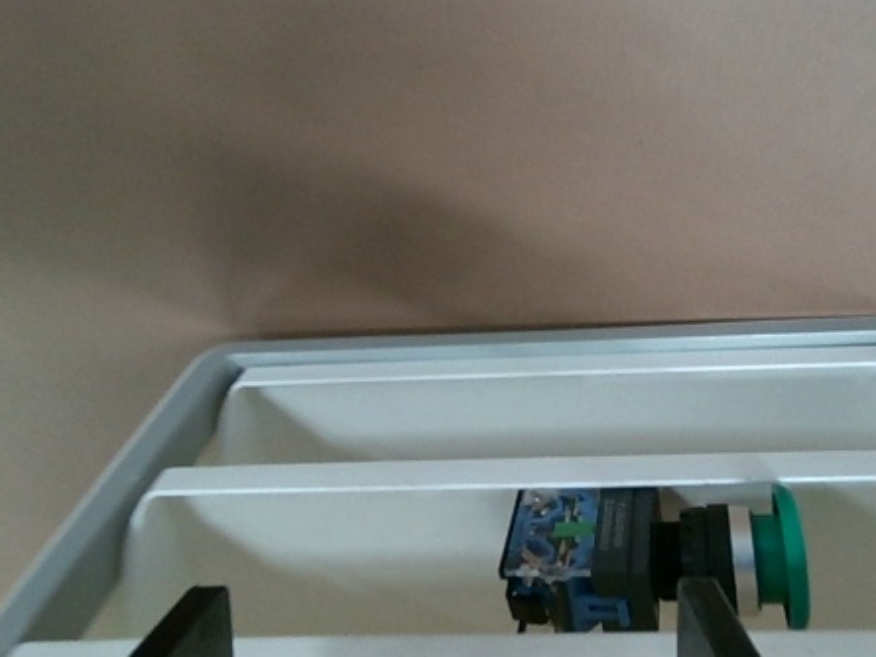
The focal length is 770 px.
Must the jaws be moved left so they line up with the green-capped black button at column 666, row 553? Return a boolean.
false
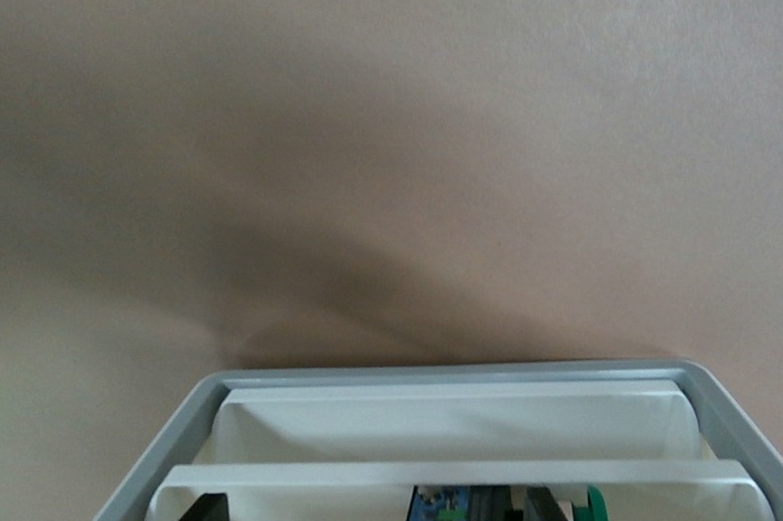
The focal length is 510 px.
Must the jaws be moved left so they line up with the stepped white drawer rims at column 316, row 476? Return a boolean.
true
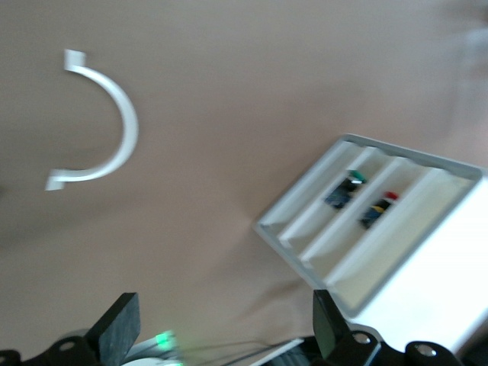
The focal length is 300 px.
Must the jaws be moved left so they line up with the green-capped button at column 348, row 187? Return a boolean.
false
